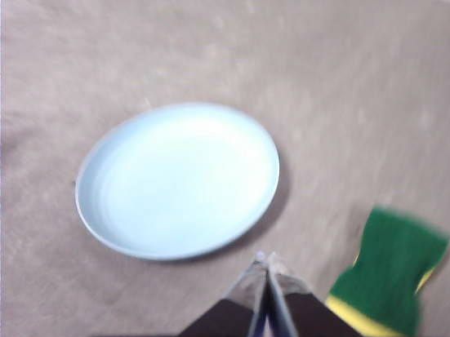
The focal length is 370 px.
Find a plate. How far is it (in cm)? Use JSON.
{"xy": [180, 179], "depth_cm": 38.7}
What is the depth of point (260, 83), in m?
0.503
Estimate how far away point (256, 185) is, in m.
0.377
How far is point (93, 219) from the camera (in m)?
0.341
